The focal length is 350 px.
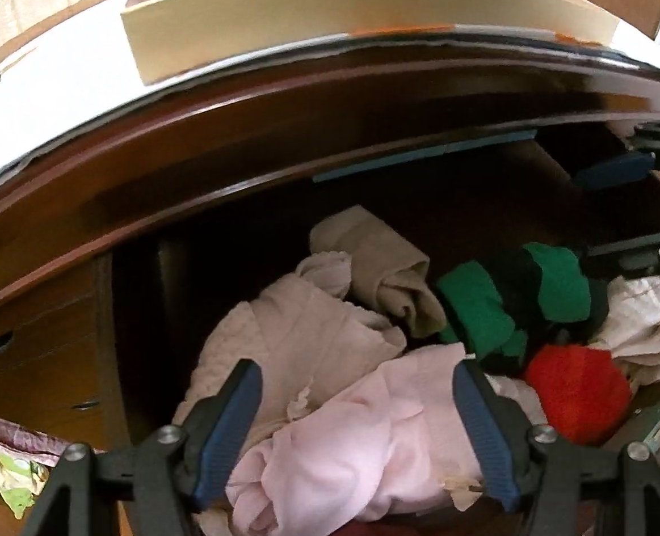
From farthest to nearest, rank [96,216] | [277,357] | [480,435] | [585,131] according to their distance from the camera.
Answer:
[585,131] > [277,357] > [96,216] > [480,435]

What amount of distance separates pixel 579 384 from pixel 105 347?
0.229 meters

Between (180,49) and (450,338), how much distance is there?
174mm

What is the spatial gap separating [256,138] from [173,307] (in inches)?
5.21

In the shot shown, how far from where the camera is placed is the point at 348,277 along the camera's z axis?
0.571ft

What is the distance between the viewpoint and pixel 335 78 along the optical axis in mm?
98

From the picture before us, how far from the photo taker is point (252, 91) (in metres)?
0.093

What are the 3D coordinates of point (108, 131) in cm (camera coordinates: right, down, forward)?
(-6.8, -4.1, 8.4)

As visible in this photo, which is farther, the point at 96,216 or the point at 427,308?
the point at 427,308

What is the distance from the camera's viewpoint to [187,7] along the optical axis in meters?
0.076

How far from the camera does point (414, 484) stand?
0.127m

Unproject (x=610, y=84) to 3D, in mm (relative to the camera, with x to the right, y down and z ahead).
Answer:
(171, -118, 140)

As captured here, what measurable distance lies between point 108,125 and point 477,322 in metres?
0.180

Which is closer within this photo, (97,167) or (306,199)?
(97,167)

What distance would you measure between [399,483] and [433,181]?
211mm

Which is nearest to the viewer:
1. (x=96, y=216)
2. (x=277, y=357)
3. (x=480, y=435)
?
(x=480, y=435)

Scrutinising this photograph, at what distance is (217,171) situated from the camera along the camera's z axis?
0.119 meters

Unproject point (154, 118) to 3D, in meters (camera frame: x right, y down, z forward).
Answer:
(-0.053, -0.044, 0.087)

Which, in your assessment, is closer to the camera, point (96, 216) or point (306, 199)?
point (96, 216)

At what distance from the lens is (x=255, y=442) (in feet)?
0.396

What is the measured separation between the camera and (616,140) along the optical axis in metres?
0.204

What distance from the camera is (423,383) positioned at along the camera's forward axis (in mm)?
147
